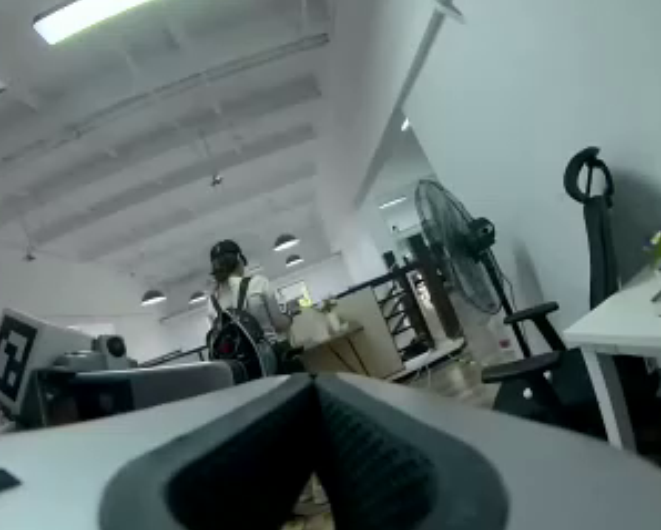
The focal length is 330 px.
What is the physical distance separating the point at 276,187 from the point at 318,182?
2.285 feet

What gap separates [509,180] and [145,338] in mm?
5235

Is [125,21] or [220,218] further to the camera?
[220,218]

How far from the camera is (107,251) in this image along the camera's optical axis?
15.836 ft

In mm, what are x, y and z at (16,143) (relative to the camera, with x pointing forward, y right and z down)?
(2379, -3078, -1045)

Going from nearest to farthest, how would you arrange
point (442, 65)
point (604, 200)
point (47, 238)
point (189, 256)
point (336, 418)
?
point (336, 418)
point (604, 200)
point (442, 65)
point (47, 238)
point (189, 256)

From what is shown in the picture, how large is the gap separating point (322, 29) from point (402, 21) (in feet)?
4.549

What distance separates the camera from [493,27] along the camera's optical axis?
3.648 ft

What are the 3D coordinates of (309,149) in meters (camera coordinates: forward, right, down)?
(4.685, -0.309, -1.679)

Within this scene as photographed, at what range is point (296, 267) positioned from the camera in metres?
5.221

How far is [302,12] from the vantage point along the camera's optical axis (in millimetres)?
2198

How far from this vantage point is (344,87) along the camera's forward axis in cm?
297.0

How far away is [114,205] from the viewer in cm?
411.8

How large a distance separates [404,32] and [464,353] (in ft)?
9.647

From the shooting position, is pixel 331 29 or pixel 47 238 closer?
pixel 331 29

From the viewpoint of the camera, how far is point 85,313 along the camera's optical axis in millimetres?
4371

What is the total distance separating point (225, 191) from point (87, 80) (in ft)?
8.786

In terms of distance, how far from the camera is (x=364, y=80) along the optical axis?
2472 mm

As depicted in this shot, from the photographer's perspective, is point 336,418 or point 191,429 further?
point 336,418

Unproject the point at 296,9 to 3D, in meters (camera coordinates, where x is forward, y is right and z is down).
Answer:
(2.441, -0.306, -2.264)

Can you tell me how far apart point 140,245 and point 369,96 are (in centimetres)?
430.2

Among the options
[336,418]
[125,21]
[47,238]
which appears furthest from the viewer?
[47,238]

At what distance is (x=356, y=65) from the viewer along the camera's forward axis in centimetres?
250.2
